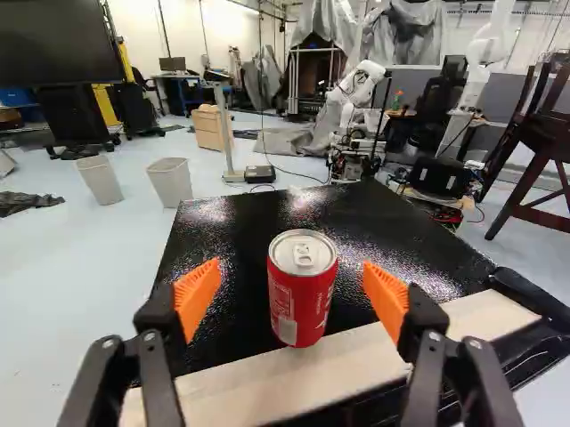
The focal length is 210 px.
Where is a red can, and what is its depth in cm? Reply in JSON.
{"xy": [303, 298], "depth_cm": 16.4}
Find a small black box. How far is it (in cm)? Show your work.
Location: (259, 173)
Opposite edges: (244, 174), (275, 174)
Span in the image = 275 - 244 = 31 px
Physical span ≈ 35.8 cm
Depth = focal length * physical span / span in the image = 210 * 35.8 / 31 = 242.5 cm
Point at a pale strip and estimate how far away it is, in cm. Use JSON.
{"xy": [209, 395], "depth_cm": 17.6}
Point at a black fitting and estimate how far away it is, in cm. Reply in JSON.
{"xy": [533, 296], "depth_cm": 24.4}
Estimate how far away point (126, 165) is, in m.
2.821
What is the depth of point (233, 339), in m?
0.218
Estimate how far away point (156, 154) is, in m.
3.275
